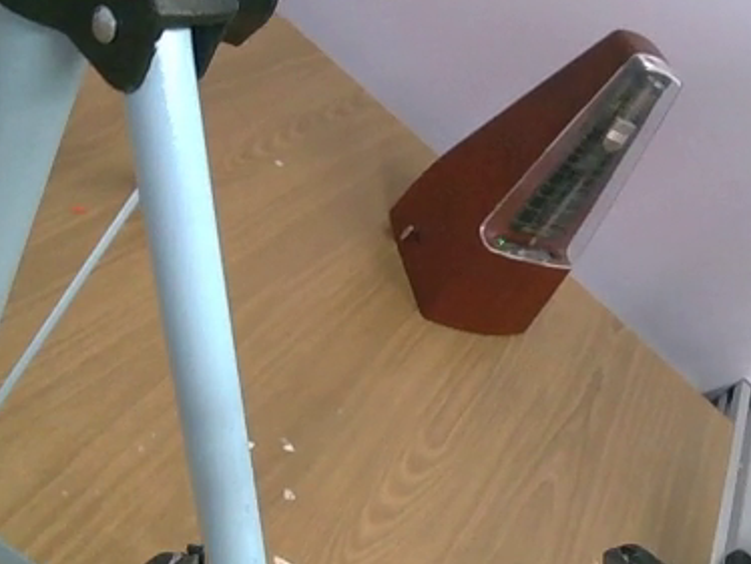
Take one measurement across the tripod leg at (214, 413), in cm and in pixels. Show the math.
Real size ≈ 1.3 cm
Endpoints: (181, 419), (244, 409)
Apparent size = √((244 - 181)² + (419 - 409)²) = 64 px
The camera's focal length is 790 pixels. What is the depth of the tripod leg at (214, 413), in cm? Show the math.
Depth = focal length × real size / apparent size = 790 × 1.3 / 64 = 16.0 cm
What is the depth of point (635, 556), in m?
0.087
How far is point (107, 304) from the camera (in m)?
0.387
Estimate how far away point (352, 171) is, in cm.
57.2
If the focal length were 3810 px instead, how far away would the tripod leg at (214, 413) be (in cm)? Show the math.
Depth = focal length × real size / apparent size = 3810 × 1.3 / 64 = 77.4 cm
